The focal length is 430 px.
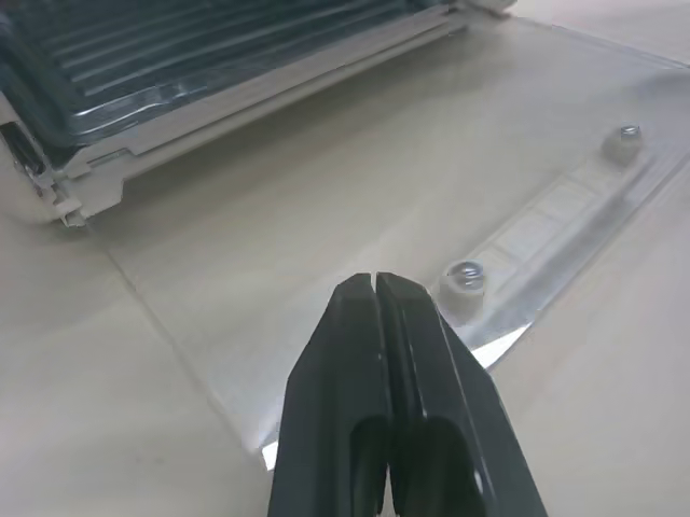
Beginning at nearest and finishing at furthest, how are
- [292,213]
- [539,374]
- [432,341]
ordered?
[432,341]
[539,374]
[292,213]

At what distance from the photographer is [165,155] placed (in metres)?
0.169

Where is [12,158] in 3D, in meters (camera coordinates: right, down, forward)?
(-0.106, -0.032, 0.134)

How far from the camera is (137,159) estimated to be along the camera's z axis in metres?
0.163

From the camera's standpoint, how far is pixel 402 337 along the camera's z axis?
6.8 centimetres

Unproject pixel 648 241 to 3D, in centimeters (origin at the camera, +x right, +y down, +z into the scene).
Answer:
(12.1, -0.7, 16.7)

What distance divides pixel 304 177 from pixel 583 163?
0.132 metres

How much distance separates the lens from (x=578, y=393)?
12.7 cm

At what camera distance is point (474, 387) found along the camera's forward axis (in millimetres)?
63

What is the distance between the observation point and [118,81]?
0.191 metres

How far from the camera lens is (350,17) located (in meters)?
0.244

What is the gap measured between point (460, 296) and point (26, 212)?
0.158 m

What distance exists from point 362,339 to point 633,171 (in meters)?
0.188

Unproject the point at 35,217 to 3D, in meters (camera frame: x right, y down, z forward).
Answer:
(-0.113, -0.016, 0.154)

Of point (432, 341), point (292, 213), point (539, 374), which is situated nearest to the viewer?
point (432, 341)

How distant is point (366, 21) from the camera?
0.237m

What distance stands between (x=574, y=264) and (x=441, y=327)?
11.3 cm

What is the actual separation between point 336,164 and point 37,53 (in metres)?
0.143

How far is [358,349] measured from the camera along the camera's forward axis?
2.61 inches

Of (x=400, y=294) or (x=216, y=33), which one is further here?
(x=216, y=33)

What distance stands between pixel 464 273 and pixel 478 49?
20.7cm

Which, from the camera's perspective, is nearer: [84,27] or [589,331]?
[589,331]

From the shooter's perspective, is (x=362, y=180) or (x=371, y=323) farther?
(x=362, y=180)
